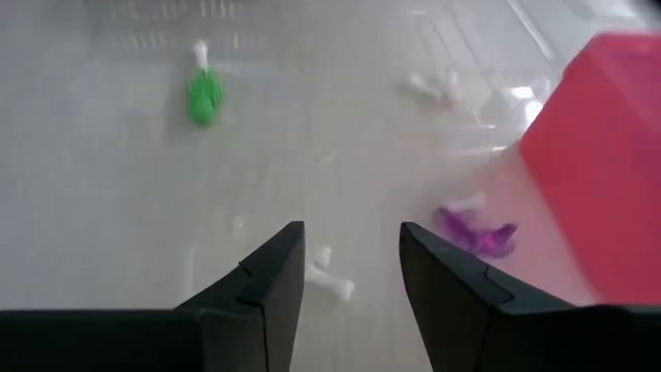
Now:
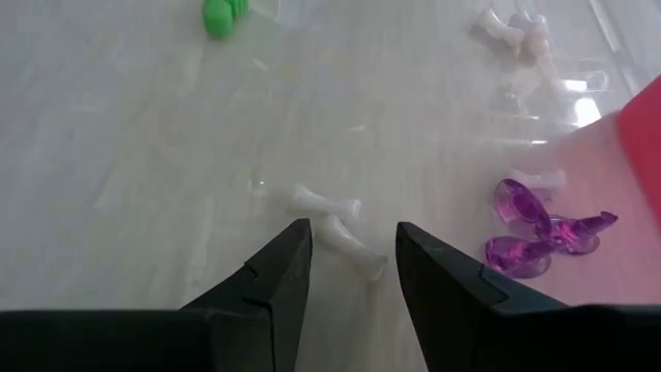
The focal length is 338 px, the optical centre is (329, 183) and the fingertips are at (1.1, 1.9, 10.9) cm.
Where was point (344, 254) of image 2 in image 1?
[319, 286]
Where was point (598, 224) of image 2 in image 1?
[509, 233]
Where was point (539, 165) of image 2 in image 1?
[464, 191]
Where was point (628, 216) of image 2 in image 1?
[535, 223]
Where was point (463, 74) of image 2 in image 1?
[397, 124]
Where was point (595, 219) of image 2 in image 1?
[504, 229]
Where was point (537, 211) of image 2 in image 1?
[465, 228]
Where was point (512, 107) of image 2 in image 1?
[440, 146]
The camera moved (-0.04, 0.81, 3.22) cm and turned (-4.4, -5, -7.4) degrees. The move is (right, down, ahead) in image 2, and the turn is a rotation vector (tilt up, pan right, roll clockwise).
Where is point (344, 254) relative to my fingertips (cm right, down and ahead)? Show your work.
Same point in image 1: (319, 286)
Lens distortion: small
With the camera's turn undone = (319, 286) rotated by (4.4, 5, 7.4) degrees = (337, 258)
Parallax in x = 337 − 344 = -7 px, too small to triangulate
Estimated depth ≈ 11.0 cm
Right of the camera = (x − centre x) × depth ÷ focal length = (344 − 329) × 11.0 ÷ 338 = 0.5 cm
Down from the camera = (y − centre y) × depth ÷ focal length = (254 − 183) × 11.0 ÷ 338 = 2.3 cm
From the fingertips = (right, down, depth) − fingertips = (0.5, 2.3, 11.0) − (1.1, 1.9, 10.9) = (-0.6, 0.4, 0.1) cm
Would the fingertips close on that exact spot? yes
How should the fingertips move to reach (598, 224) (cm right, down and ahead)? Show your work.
Same point in image 1: (509, 233)
Lens distortion: small
With the camera's turn undone = (509, 233) rotated by (4.4, 5, 7.4) degrees = (540, 234)
Parallax in x = 540 − 598 = -58 px
Pixels from centre = 540 − 329 = 211 px
Depth = (focal length × move right − pixels from centre × move ahead) ÷ parallax = (338 × (-0.04) − 211 × 3.22) ÷ (-58) = (-13.52 − 679.42) ÷ (-58) = -692.94 ÷ (-58) = 11.9 cm
Right of the camera = (x − centre x) × depth ÷ focal length = (598 − 329) × 11.9 ÷ 338 = 9.5 cm
Down from the camera = (y − centre y) × depth ÷ focal length = (224 − 183) × 11.9 ÷ 338 = 1.4 cm
From the fingertips = (right, down, depth) − fingertips = (9.5, 1.4, 11.9) − (1.1, 1.9, 10.9) = (8.4, -0.5, 1.0) cm
Would the fingertips close on that exact spot? no
